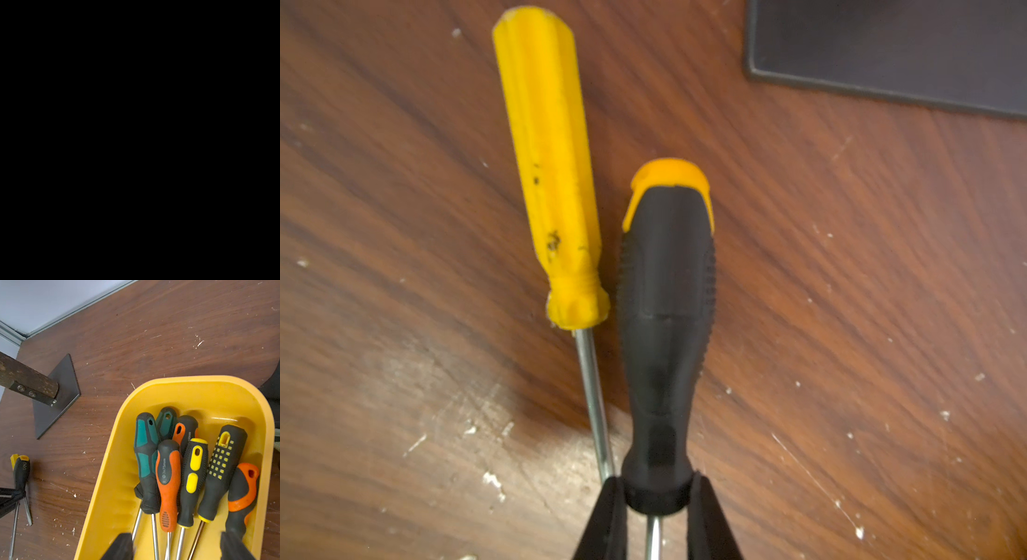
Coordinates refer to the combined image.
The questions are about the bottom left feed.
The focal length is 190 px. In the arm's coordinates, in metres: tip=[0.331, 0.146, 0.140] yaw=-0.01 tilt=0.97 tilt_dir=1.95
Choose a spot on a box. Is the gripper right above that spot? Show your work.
Box: pixel (268, 427)
Where the gripper would land: (234, 534)
Gap right in the image ~ 0.048 m
Gap up in the image ~ 0.073 m
Image right, in the arm's axes = (cos(yaw), sin(yaw)) = (cos(-0.01), sin(-0.01)) = (1.000, -0.010)
Image up, in the arm's axes = (-sin(yaw), cos(yaw)) = (0.010, 1.000)
Move = gap right * image right + gap up * image up = 0.048 * (1.000, -0.010) + 0.073 * (0.010, 1.000) = (0.049, 0.073) m
New position = tip + move = (0.331, 0.146) + (0.049, 0.073) = (0.380, 0.219) m
Distance to move = sqrt(0.049**2 + 0.073**2) = 0.088 m
Lined up (within 0.02 m)? 0.088 >= 0.02, so no
